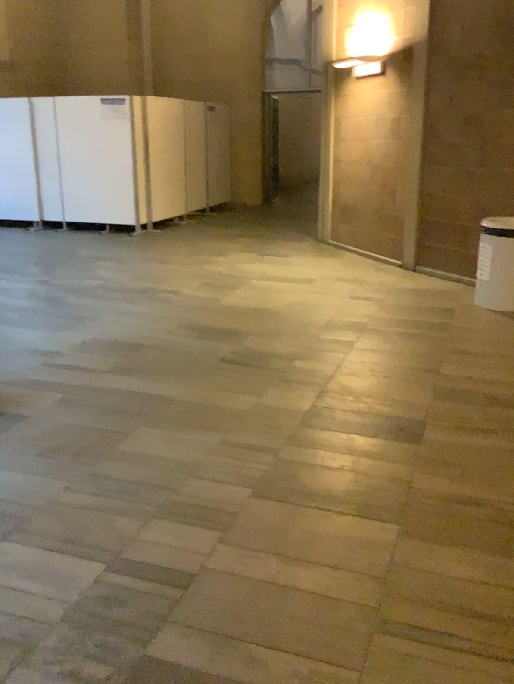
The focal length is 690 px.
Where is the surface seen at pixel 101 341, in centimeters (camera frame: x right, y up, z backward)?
(-108, 0, -474)

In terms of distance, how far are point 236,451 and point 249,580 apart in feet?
3.13

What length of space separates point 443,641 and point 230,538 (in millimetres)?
818

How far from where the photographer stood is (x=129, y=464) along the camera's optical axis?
309cm

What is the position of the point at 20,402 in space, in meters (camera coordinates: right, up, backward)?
(-1.29, -0.33, -3.73)

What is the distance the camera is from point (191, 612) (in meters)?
2.16

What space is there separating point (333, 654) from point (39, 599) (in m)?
0.93

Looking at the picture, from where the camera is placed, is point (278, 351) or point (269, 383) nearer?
point (269, 383)

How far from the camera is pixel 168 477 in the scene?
2.98m

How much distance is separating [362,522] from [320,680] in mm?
816

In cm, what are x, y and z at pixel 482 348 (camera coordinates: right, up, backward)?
(152, -4, -471)

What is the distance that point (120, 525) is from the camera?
8.58 ft

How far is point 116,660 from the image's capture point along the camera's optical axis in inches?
77.2

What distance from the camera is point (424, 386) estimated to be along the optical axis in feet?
13.2

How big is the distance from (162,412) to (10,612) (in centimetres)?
158

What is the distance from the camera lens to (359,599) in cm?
223

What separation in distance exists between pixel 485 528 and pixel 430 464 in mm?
529

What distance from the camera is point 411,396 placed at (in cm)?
389

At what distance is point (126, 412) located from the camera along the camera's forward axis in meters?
3.63
